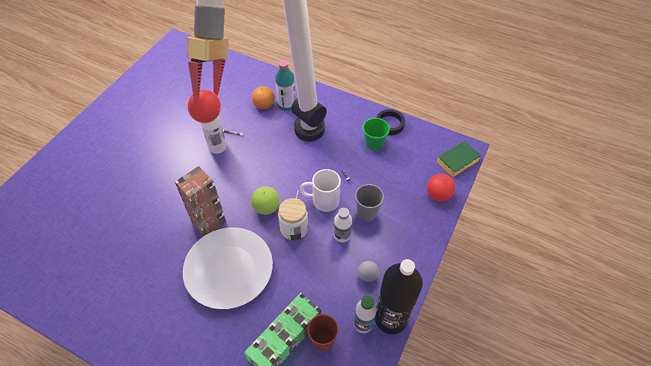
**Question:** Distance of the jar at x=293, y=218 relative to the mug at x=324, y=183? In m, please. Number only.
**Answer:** 0.20

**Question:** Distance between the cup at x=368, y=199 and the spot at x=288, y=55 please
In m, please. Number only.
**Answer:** 1.61

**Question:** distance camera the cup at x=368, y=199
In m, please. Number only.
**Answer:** 1.48

